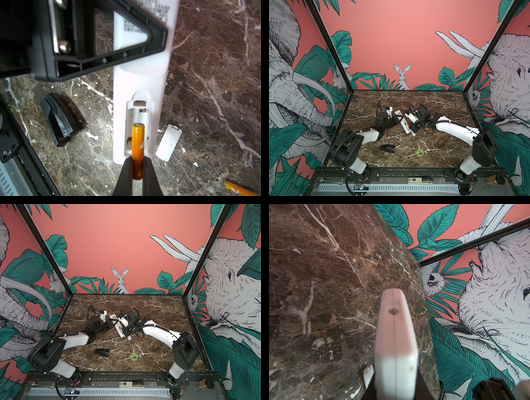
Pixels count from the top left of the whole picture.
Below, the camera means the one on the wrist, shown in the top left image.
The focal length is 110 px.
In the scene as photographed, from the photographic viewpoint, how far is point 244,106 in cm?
16.8

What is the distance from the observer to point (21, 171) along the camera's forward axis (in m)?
0.276

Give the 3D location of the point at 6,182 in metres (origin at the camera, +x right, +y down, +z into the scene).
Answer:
(-0.303, 0.193, 0.281)

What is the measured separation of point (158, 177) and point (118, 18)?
0.746 ft

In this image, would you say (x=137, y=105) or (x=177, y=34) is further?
(x=177, y=34)

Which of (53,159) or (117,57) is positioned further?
(53,159)

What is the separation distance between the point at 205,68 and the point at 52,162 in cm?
36.8

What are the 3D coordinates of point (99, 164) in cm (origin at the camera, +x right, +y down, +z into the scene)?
(-6.3, 12.9, 22.6)

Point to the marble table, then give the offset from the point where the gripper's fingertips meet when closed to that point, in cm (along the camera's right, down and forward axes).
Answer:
(235, 68), offset (17.3, -10.1, 8.5)

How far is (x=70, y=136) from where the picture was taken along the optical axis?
25.0 cm

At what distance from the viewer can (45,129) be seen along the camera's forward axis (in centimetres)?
27.1

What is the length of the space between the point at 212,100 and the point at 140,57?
0.170m

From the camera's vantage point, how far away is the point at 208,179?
0.172 meters

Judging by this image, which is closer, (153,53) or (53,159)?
(153,53)

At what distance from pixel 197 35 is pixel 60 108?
0.973 feet

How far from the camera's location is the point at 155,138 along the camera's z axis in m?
0.115

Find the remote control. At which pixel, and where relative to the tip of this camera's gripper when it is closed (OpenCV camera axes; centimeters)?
(140, 81), offset (0.4, -6.6, 0.2)

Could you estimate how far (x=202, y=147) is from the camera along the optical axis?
0.179m

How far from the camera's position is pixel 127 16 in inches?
2.92
